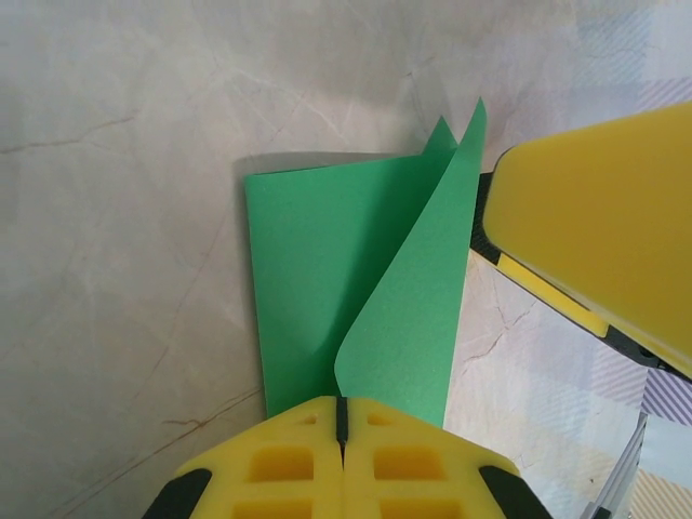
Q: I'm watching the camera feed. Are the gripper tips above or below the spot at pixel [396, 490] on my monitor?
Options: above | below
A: above
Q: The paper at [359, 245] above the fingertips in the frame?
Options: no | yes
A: yes
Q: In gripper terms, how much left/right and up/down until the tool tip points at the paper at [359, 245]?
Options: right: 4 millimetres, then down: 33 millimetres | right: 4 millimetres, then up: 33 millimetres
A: right: 4 millimetres, then up: 33 millimetres
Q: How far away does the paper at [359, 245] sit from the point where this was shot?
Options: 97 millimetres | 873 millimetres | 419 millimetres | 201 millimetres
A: 97 millimetres
